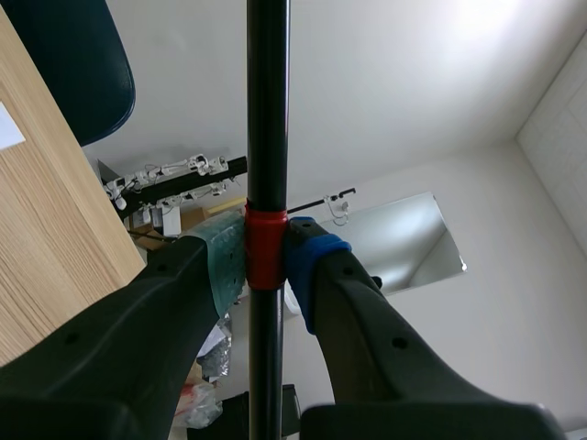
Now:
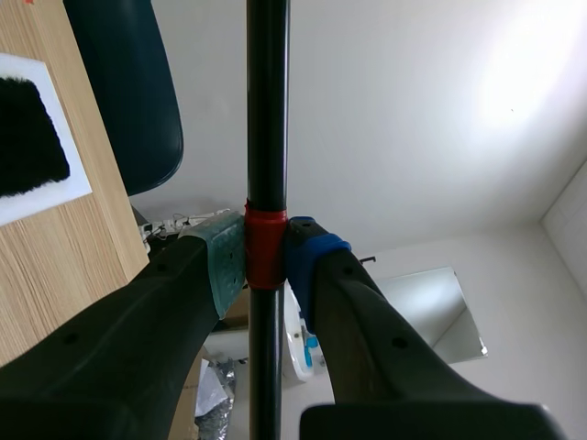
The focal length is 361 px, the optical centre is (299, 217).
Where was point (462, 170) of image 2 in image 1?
[437, 91]
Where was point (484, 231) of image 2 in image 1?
[461, 153]
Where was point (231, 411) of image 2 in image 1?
[230, 348]
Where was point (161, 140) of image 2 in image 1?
[108, 80]
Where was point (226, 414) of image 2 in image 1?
[225, 352]
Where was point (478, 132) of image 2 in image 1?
[452, 49]
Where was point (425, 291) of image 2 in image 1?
[406, 218]
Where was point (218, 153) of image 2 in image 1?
[182, 95]
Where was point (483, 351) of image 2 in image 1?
[463, 268]
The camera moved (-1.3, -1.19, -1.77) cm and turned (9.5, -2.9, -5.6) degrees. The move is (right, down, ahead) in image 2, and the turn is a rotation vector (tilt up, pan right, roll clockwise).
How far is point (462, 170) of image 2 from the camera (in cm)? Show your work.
Match in image 1: (437, 91)
Lens distortion: small
Corrected for the turn = (437, 91) rotated by (-9.5, 2.9, 5.6) degrees = (461, 167)
Parallax in y = 167 − 170 = -3 px, too small to triangulate
Estimated depth ≈ 178.0 cm
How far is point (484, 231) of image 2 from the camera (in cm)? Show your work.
Match in image 1: (461, 153)
Lens distortion: small
Corrected for the turn = (461, 153) rotated by (-9.5, 2.9, 5.6) degrees = (484, 230)
Parallax in y = 230 − 231 = -1 px, too small to triangulate
Estimated depth ≈ 227.7 cm
